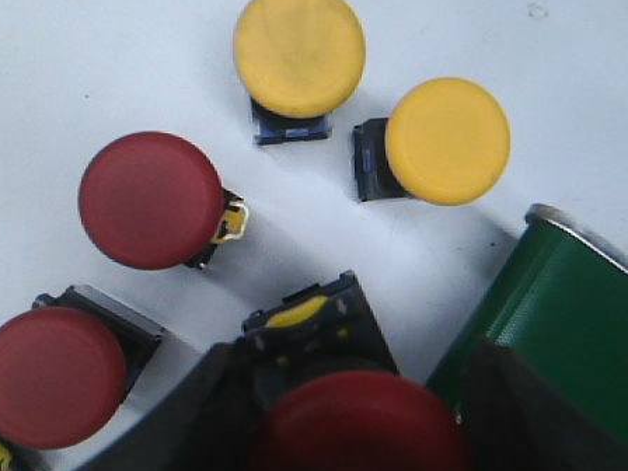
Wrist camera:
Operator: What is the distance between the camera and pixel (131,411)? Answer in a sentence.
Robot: Pixel (131,411) appears at a camera distance of 26.8 centimeters.
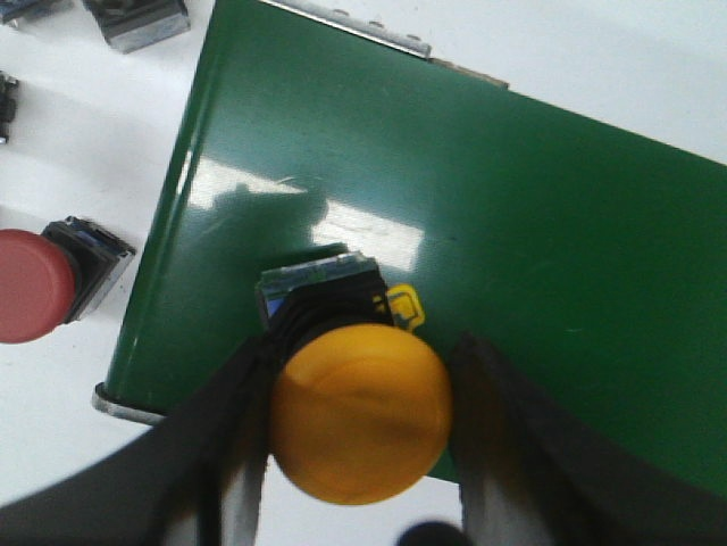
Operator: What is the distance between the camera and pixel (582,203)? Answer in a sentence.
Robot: Pixel (582,203) appears at a camera distance of 21.7 centimeters.
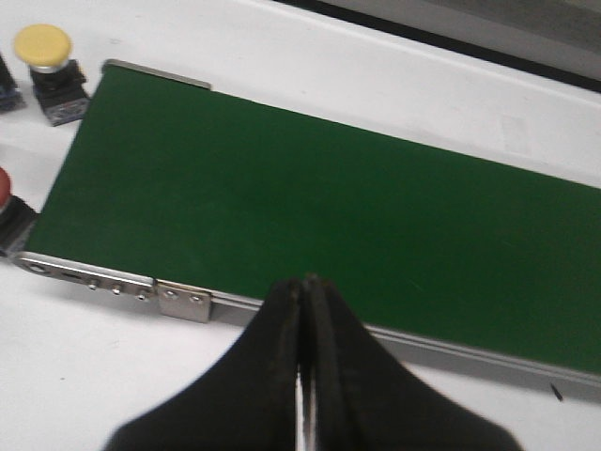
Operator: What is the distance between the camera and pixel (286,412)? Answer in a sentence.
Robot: Pixel (286,412) appears at a camera distance of 7.0 centimeters.
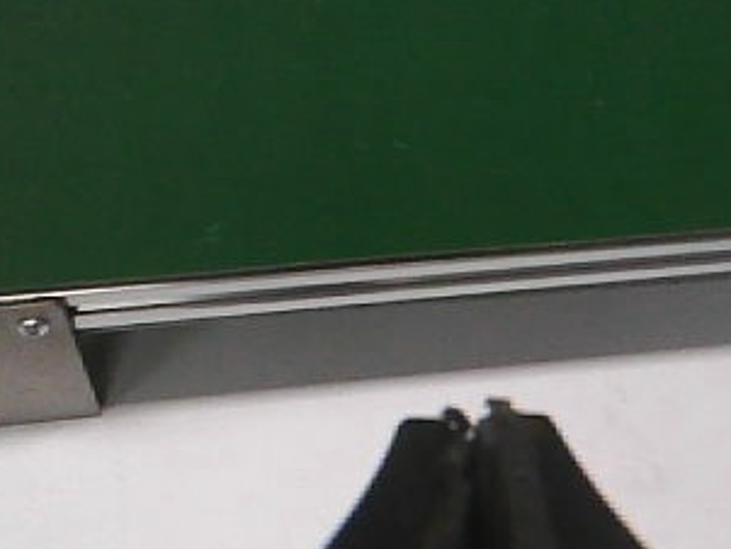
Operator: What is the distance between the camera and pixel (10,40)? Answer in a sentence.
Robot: Pixel (10,40) appears at a camera distance of 35.9 centimeters.
